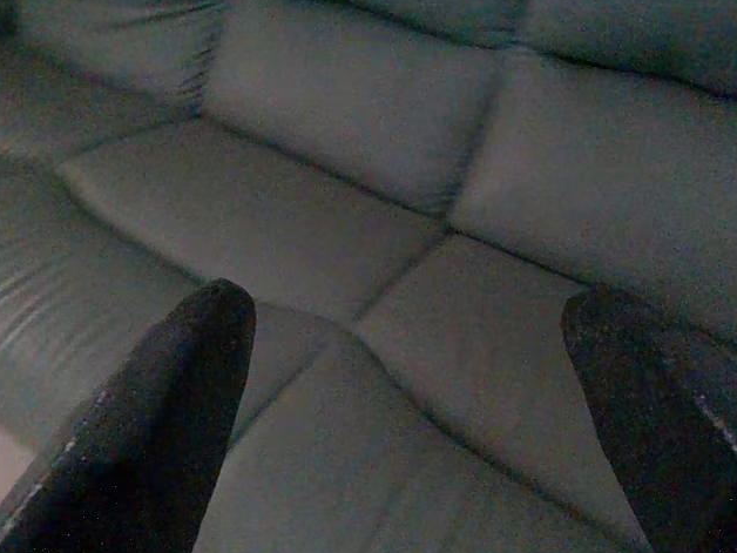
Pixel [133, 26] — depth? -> Approx. 93.4 cm.
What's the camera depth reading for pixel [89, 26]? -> Approx. 98.1 cm.
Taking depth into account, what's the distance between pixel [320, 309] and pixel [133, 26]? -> Approx. 75.2 cm.
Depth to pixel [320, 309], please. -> Approx. 59.8 cm.
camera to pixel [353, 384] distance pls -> Approx. 51.2 cm.
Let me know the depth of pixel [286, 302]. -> Approx. 60.3 cm.
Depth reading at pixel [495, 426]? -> Approx. 47.9 cm.
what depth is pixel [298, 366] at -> Approx. 52.0 cm.
